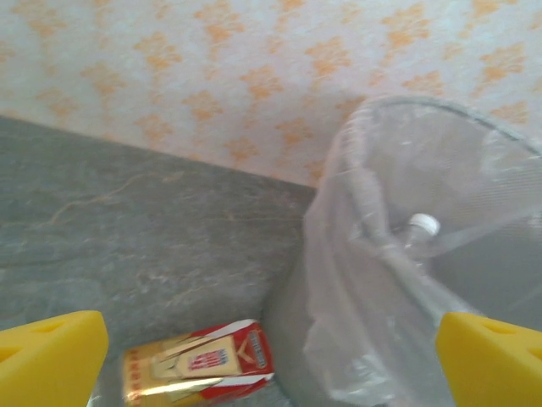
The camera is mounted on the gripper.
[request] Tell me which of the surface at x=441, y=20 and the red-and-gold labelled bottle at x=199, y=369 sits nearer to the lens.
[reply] red-and-gold labelled bottle at x=199, y=369
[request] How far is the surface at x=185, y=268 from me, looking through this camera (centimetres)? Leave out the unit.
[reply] 43.4
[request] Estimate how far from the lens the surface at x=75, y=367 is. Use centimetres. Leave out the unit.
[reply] 8.1
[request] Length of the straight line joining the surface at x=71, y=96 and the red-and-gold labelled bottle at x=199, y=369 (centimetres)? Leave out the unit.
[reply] 42.4
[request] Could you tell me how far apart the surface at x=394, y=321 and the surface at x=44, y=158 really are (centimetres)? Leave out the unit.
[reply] 50.2
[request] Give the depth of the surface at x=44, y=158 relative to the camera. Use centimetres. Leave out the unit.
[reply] 47.2
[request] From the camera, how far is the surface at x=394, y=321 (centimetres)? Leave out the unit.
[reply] 17.6
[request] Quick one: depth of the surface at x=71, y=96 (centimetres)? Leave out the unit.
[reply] 48.6
